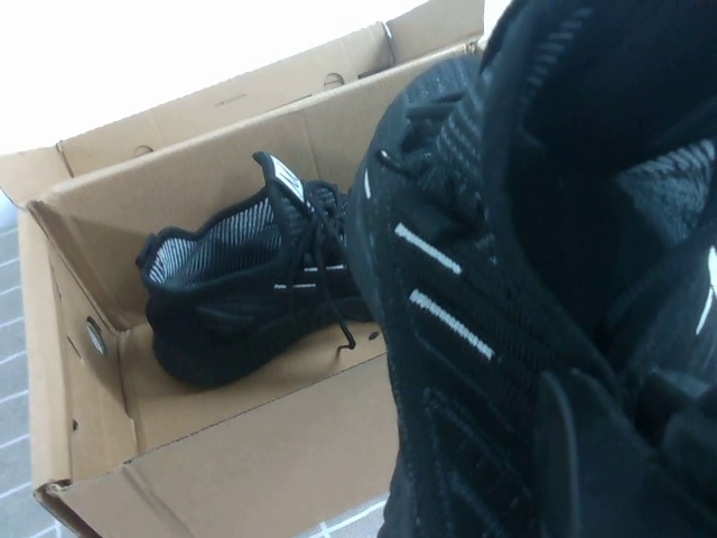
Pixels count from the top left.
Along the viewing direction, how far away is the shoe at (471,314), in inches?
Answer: The range from the camera to the shoe at (471,314) is 5.2 inches.
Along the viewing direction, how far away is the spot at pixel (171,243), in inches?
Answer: The range from the camera to the spot at pixel (171,243) is 16.6 inches.
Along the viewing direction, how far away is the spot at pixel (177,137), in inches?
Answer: The range from the camera to the spot at pixel (177,137) is 24.9 inches.
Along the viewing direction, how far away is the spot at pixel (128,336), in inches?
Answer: The range from the camera to the spot at pixel (128,336) is 20.0 inches.
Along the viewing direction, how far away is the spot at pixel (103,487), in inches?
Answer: The range from the camera to the spot at pixel (103,487) is 11.4 inches.
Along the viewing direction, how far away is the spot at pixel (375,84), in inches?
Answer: The range from the camera to the spot at pixel (375,84) is 18.1 inches.
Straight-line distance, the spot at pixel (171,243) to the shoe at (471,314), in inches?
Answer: distance from the spot at pixel (171,243) to the shoe at (471,314) is roughly 12.7 inches
